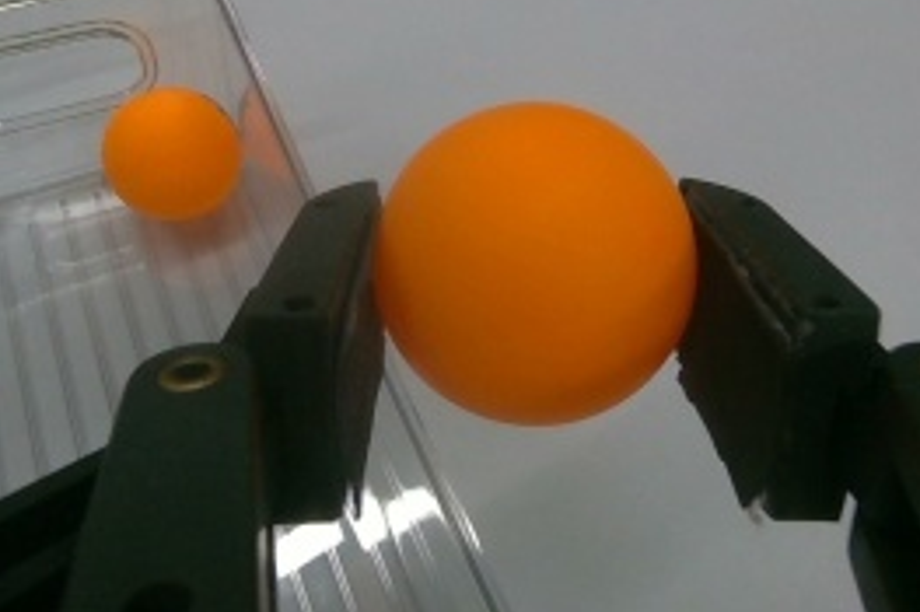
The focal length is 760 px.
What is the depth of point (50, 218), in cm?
23.8
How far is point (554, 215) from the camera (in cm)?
7.0
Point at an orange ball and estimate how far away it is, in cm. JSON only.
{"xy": [533, 267], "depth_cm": 7.0}
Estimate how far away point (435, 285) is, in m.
0.075
